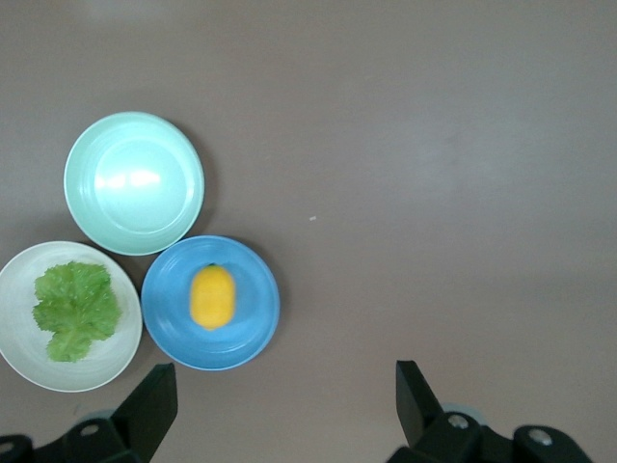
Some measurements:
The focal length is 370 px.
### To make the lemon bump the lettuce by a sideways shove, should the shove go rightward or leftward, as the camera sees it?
Leftward

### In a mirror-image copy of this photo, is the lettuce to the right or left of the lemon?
Right

